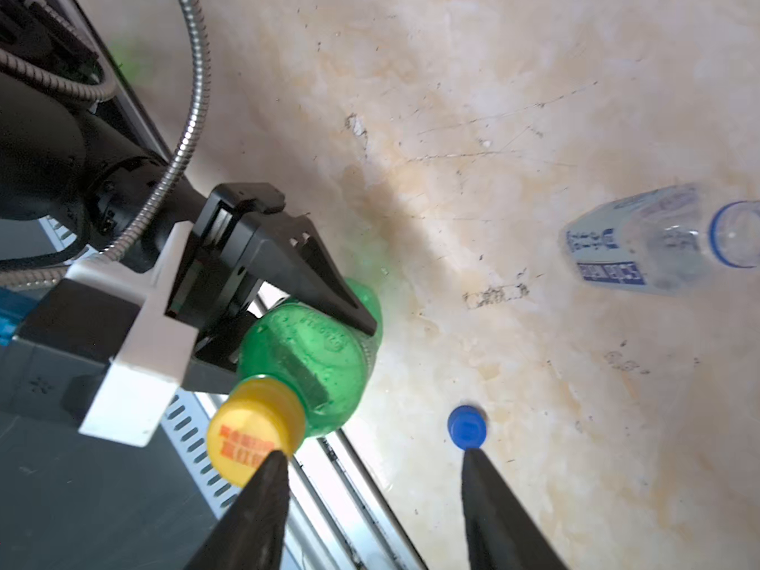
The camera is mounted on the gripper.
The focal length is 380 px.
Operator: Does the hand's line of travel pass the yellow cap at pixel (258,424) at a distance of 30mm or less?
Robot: No.
